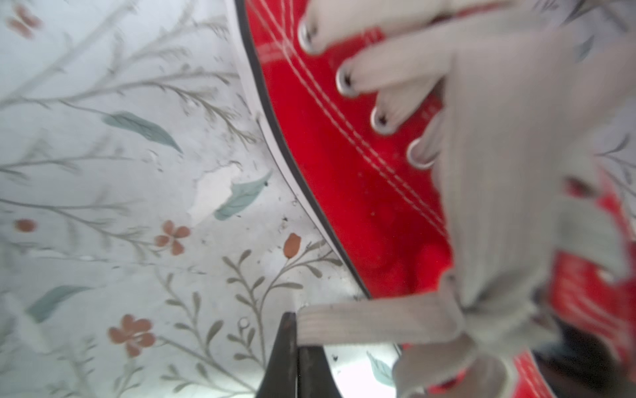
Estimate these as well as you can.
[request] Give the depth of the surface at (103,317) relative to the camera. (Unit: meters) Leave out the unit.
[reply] 0.097
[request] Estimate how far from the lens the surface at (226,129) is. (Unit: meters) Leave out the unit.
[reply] 0.097
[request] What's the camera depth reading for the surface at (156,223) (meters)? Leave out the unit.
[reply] 0.096
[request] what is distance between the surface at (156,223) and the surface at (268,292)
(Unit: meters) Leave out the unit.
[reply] 0.056
